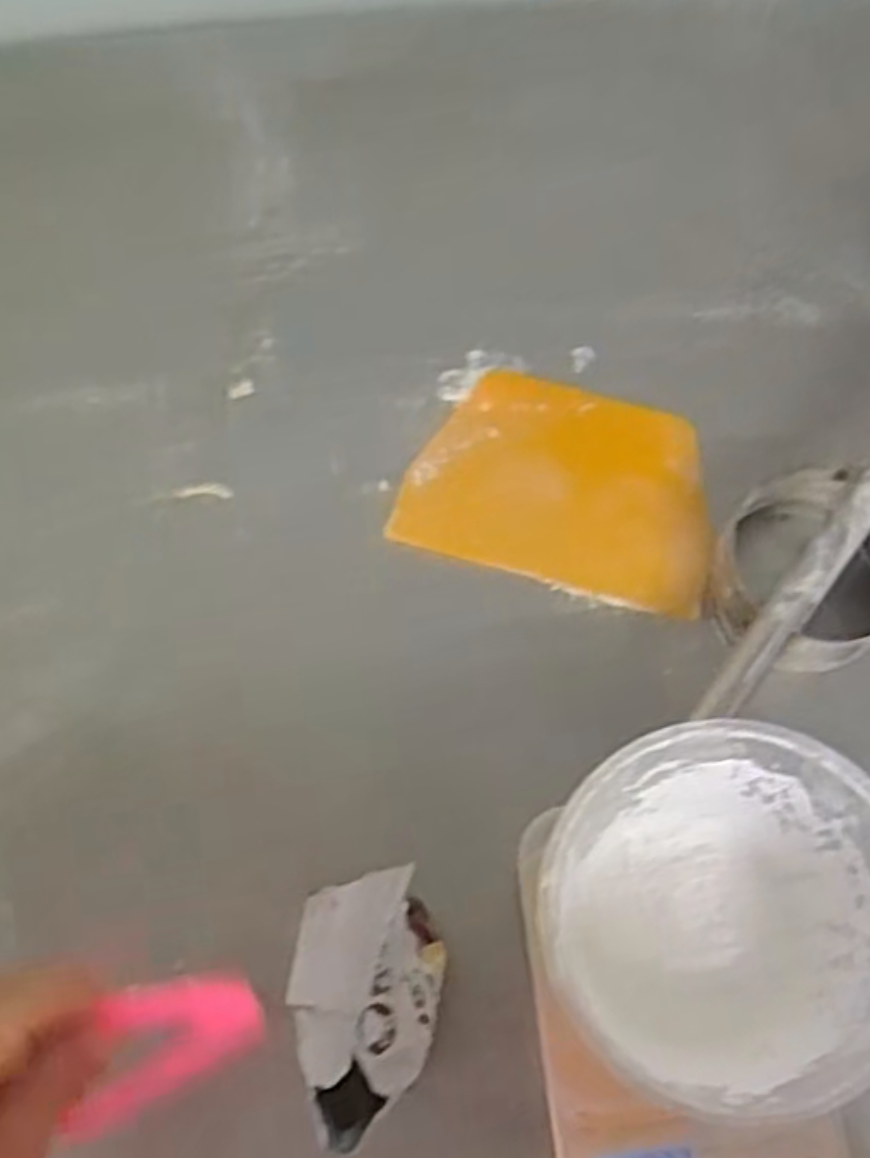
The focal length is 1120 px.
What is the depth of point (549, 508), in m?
0.682
